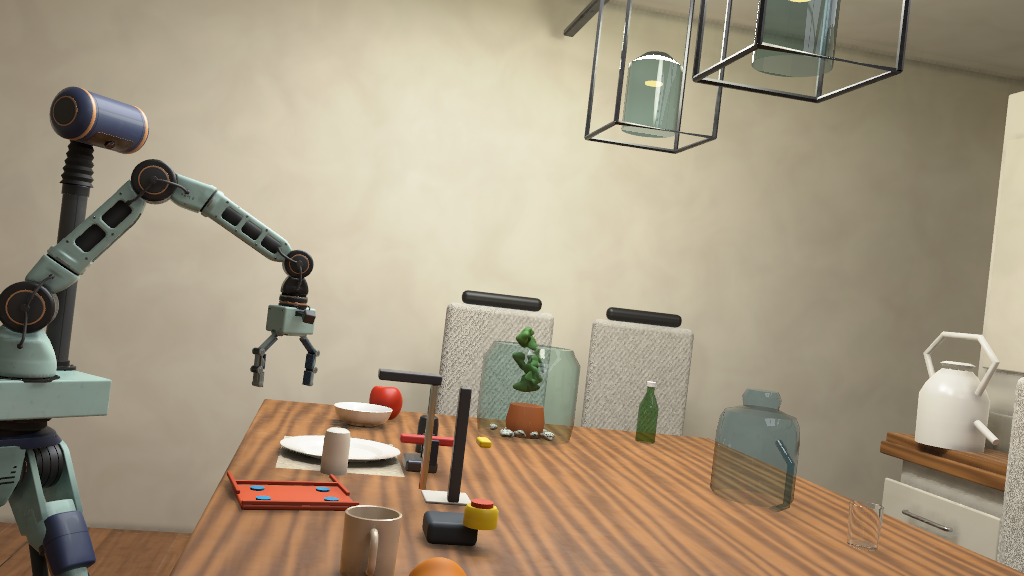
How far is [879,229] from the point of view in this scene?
4.780m

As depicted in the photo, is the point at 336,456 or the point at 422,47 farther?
the point at 422,47

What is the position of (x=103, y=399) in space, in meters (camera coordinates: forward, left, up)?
(1.952, 0.887, -0.242)

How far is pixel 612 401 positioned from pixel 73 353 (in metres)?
2.408

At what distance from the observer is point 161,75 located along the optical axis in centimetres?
405.7

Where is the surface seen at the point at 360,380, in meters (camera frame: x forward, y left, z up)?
(4.250, 0.716, -0.437)

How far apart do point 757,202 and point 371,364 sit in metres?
2.128

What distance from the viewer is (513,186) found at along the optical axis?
438.4cm

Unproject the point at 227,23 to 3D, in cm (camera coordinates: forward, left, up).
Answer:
(411.1, 130.2, 121.0)

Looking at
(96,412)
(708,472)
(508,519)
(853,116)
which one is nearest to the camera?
(508,519)

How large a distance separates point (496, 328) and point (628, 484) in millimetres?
1651

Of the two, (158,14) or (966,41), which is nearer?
(158,14)

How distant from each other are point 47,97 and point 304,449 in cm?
261.1

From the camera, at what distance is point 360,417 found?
268.8 cm

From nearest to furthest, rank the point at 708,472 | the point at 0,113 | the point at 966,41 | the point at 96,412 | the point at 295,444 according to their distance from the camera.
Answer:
the point at 96,412 < the point at 295,444 < the point at 708,472 < the point at 0,113 < the point at 966,41

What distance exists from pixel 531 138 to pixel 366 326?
3.980 ft

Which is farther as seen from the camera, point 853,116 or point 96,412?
point 853,116

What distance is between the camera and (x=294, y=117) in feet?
13.698

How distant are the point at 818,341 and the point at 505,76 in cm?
212.8

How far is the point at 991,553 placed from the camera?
2929 mm

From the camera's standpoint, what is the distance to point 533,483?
2.190 m

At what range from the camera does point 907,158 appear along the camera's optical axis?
4.808m

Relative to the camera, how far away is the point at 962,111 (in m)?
4.870
